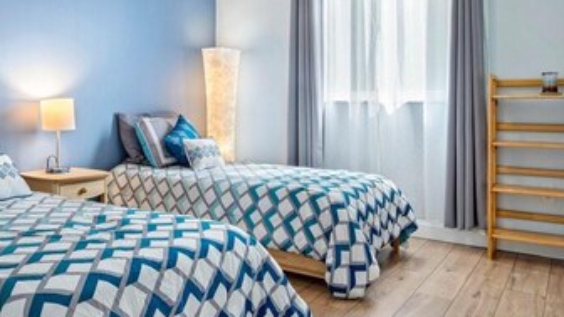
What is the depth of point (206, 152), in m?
4.01
